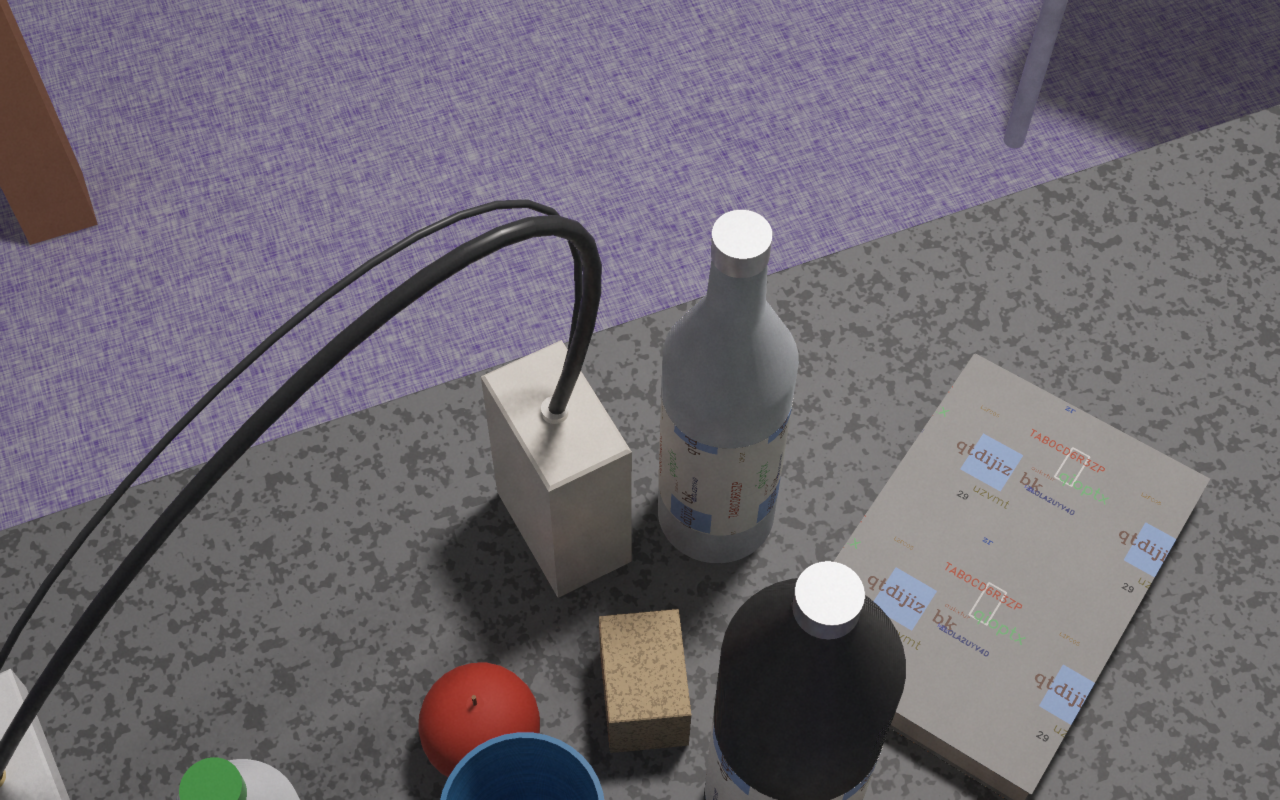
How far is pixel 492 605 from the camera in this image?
42.41 inches

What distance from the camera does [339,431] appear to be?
1141mm

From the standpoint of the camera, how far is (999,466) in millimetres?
1098

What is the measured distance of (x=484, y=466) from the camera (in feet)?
3.70

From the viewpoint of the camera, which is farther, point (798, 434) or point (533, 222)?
point (798, 434)

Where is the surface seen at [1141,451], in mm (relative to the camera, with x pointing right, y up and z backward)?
(323, -33, -1104)

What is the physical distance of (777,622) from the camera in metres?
0.77

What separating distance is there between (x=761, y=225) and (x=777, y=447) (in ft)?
0.59

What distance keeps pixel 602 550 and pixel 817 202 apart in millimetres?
1273

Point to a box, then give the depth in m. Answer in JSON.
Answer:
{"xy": [644, 681], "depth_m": 0.996}

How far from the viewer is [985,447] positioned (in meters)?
1.10

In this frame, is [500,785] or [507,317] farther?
[507,317]

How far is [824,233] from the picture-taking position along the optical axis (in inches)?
87.63

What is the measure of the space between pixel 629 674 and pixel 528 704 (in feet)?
0.20

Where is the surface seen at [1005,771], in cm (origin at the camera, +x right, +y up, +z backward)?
(21.2, -21.6, -99.5)

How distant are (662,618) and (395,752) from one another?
0.591 feet

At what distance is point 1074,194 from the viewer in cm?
124.6
